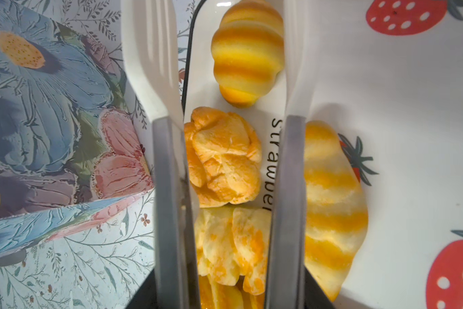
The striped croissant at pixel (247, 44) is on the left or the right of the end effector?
That's right.
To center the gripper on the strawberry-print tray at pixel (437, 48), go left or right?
Right for the strawberry-print tray at pixel (437, 48).
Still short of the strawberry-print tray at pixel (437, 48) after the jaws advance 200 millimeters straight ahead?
nope
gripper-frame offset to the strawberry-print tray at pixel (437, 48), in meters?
It's 0.15 meters right, 0.07 meters up and 0.11 meters forward in the gripper's frame.
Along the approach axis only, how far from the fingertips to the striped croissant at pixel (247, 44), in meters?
That'd be 0.13 meters.
